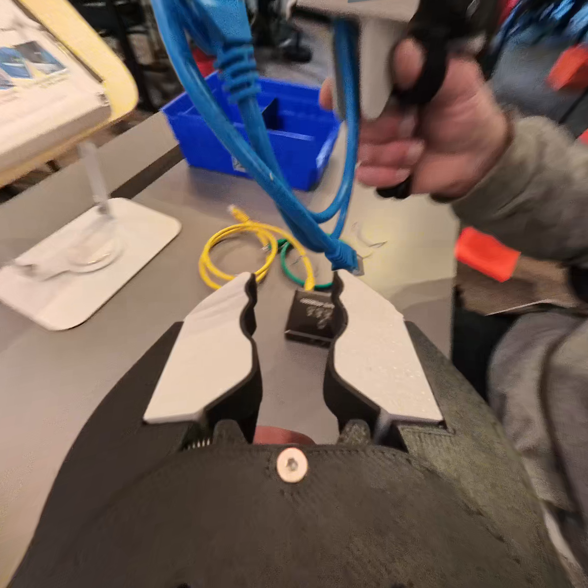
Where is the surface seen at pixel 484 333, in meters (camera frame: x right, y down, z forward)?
(0.278, 0.058, 0.360)

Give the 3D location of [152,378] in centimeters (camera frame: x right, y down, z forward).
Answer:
(-4.0, 2.4, 7.1)

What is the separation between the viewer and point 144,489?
0.05 metres

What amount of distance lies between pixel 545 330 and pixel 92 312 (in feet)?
1.89

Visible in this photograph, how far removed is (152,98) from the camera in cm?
228.5

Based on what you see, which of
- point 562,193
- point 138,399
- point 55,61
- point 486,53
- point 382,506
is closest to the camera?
point 382,506

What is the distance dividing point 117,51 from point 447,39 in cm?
444.1

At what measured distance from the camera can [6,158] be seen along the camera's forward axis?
21.7 centimetres

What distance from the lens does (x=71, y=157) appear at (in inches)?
68.43

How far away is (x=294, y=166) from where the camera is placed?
44.3 cm

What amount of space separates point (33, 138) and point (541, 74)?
5220mm

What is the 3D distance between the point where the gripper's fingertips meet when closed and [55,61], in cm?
36.7

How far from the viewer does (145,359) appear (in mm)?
76

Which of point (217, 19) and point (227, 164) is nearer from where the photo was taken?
point (217, 19)

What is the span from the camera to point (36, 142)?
0.23 metres

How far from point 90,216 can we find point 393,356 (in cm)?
52.7

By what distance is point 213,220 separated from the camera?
0.43m

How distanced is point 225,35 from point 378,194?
19.3cm

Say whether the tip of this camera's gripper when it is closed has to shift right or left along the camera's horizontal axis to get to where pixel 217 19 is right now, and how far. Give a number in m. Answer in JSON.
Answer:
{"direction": "left", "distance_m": 0.023}

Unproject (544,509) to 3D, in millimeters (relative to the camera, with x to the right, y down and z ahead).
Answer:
(209, 180, 206)

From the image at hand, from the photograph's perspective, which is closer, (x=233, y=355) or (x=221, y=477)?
(x=221, y=477)

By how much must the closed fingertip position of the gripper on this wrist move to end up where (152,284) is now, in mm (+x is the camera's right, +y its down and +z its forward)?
(-203, -4, 212)

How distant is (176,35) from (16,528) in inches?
14.55

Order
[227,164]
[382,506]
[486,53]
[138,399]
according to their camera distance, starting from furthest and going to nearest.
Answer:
[227,164], [486,53], [138,399], [382,506]

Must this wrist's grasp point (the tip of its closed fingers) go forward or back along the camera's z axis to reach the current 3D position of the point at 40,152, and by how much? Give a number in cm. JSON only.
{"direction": "forward", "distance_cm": 10.1}

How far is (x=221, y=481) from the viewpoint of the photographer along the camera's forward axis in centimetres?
4.7

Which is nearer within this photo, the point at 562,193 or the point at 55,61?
the point at 562,193
